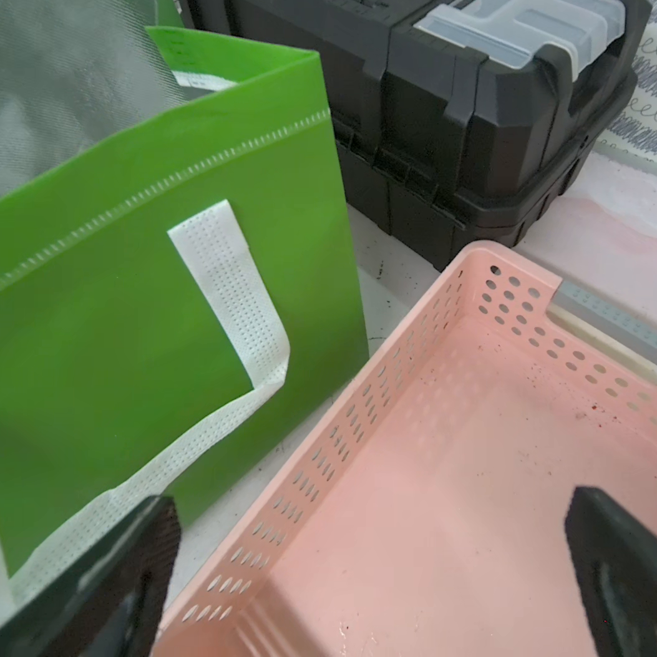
**What three-part shift, in the hand's frame, reaches the black toolbox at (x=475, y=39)?**
6.4 cm right, 9.3 cm up and 23.2 cm forward

**Which way and how far, horizontally and vertically, to line the fingers up with the bag at (x=51, y=338)?**
10.9 cm left and 0.6 cm up

**Looking down the gripper's axis, how far ahead of the tips is the bag at (x=51, y=338)?**
5.5 cm

**how do i move the hand so it points straight at the pink basket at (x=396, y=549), left/right and up/down**
1.7 cm right and 18.3 cm down

**Give me the depth of the pink basket.**
27.2 cm

